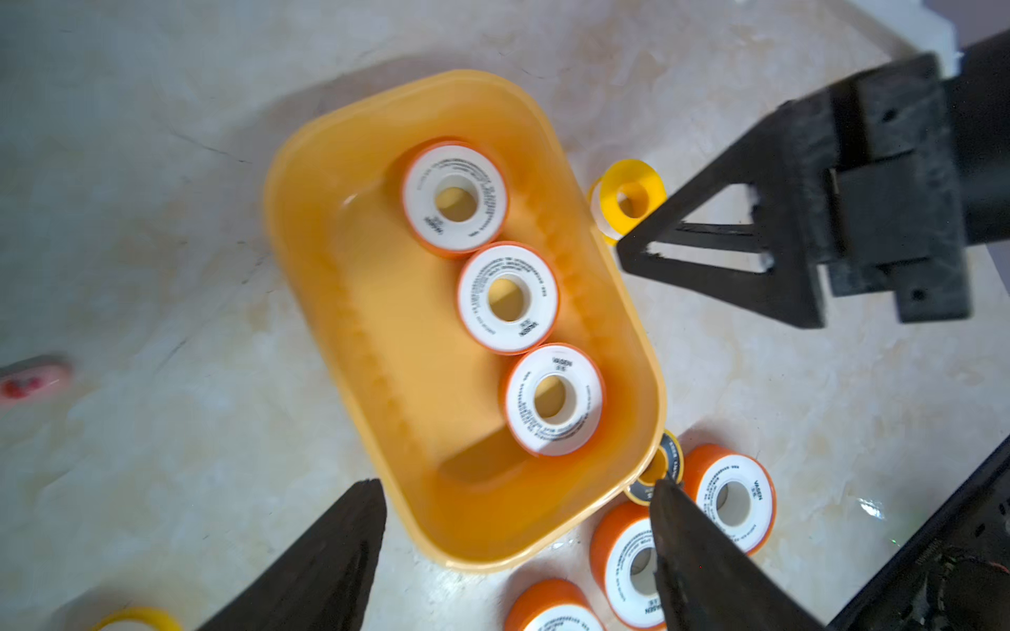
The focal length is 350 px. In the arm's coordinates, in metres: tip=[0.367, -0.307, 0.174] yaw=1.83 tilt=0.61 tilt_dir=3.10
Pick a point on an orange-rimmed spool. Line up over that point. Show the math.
Orange-rimmed spool: at (727, 482)
Where the gripper would land: (463, 408)
Offset right in the image ≈ 0.194 m
Offset up in the image ≈ -0.056 m
Image right, in the arm's axes = (cos(yaw), sin(yaw)) = (cos(1.83), sin(1.83)) = (-0.256, 0.967)
Image up, in the arm's axes = (-sin(yaw), cos(yaw)) = (-0.967, -0.256)
Move = offset right * image right + offset up * image up = 0.194 * (-0.256, 0.967) + (-0.056) * (-0.967, -0.256) = (0.004, 0.202) m
Goal = tip + move = (0.367, -0.307) + (0.004, 0.202) = (0.371, -0.105) m
Length of the move = sqrt(0.004^2 + 0.202^2) = 0.202 m
Lined up before the move (within 0.02 m)? 0.202 >= 0.02, so no
